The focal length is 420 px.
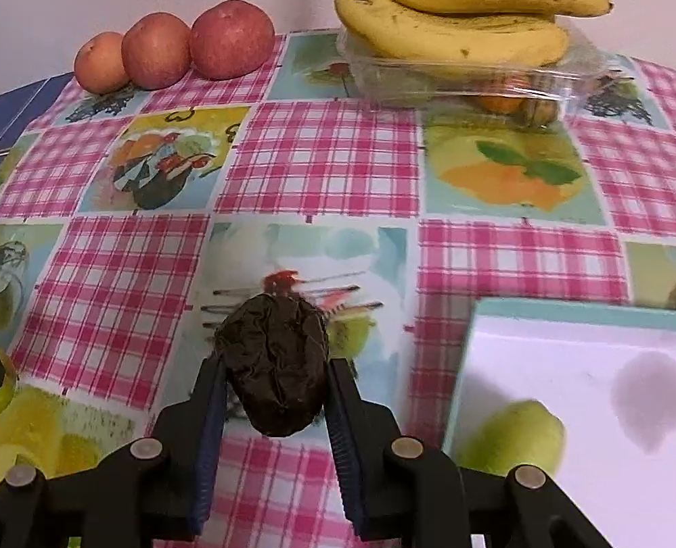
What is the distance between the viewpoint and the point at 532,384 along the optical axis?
17.1 cm

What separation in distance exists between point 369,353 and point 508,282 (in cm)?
7.9

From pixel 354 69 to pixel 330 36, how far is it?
5.62 inches

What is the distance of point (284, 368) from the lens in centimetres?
11.4

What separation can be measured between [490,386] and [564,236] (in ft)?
0.310

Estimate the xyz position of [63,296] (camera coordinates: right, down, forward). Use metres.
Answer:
(-0.176, 0.016, 0.226)

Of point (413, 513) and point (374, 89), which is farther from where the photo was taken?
point (374, 89)

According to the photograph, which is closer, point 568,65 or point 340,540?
point 340,540

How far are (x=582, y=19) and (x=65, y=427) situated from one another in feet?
1.741

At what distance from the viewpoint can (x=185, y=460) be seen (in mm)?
74

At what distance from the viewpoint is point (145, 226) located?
245 mm

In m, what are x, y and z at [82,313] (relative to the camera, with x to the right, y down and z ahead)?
(-0.154, 0.026, 0.218)

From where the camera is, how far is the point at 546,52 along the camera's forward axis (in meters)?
0.222

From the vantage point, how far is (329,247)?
22.2cm

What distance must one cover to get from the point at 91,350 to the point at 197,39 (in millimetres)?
270

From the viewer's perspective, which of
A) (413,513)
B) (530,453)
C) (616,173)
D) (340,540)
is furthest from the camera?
(616,173)

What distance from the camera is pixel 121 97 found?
353 mm

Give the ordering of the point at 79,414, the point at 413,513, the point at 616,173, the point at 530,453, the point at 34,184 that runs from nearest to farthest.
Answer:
the point at 413,513 < the point at 530,453 < the point at 79,414 < the point at 616,173 < the point at 34,184

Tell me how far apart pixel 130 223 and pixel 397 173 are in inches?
6.88

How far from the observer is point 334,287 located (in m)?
0.211

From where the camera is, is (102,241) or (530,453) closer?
(530,453)

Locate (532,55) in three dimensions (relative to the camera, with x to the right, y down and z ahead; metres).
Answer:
(0.131, -0.137, 0.220)

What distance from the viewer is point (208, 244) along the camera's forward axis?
0.760ft
